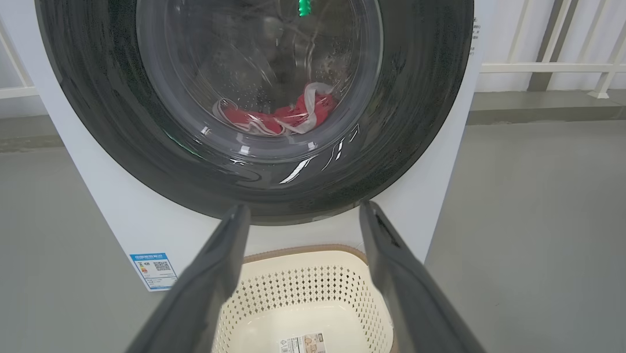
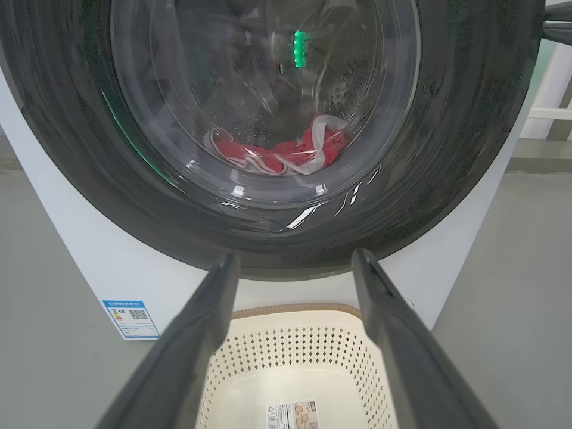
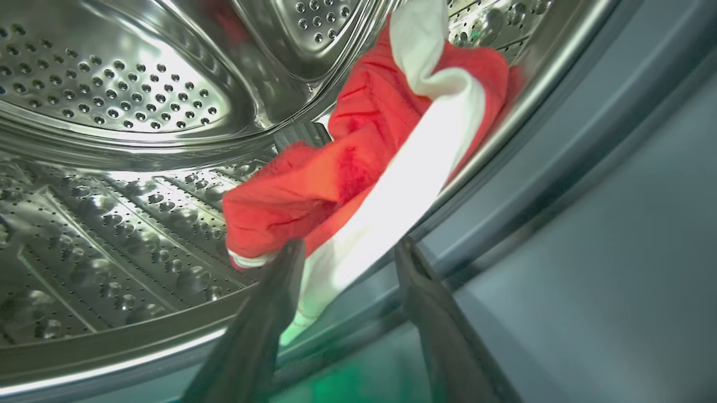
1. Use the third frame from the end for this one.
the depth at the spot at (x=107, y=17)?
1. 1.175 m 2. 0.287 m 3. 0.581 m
2. 0.287 m
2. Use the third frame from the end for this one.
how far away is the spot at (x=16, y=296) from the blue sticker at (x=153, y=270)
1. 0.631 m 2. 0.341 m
2. 0.341 m
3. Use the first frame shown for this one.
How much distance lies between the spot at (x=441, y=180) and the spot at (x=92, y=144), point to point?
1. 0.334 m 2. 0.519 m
2. 0.519 m
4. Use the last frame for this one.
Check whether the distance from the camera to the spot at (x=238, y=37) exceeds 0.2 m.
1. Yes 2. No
1. Yes
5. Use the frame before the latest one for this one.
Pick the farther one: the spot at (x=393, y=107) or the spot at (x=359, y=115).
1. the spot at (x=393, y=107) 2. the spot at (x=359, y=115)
2. the spot at (x=359, y=115)
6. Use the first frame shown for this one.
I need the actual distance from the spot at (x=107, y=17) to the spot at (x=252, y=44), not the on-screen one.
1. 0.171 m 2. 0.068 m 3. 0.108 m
1. 0.171 m
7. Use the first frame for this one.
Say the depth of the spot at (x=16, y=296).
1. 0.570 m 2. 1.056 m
1. 0.570 m
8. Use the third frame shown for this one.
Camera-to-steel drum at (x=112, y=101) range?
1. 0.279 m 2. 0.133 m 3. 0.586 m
1. 0.279 m
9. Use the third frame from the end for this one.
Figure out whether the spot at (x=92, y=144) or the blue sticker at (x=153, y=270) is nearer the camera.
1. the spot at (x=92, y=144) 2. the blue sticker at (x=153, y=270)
1. the spot at (x=92, y=144)
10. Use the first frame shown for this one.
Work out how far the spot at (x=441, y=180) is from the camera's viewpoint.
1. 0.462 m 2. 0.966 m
1. 0.462 m
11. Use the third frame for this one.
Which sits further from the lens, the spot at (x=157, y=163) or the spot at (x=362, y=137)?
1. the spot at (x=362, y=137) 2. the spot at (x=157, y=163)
2. the spot at (x=157, y=163)
